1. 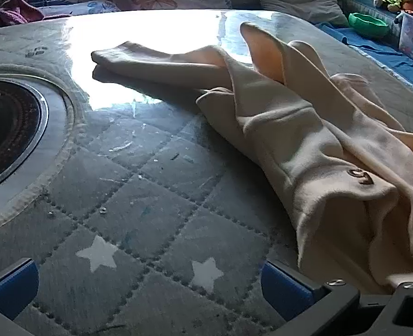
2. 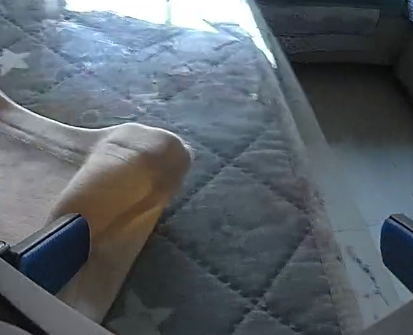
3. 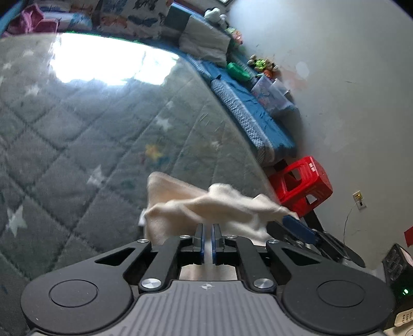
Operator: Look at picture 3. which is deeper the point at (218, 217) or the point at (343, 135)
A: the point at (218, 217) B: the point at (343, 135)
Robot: B
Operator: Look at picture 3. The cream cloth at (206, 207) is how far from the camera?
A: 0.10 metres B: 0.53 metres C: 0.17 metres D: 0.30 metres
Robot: C
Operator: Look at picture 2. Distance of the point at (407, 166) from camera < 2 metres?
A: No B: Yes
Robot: B
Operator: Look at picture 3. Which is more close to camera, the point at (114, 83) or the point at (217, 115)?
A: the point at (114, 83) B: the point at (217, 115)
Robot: A
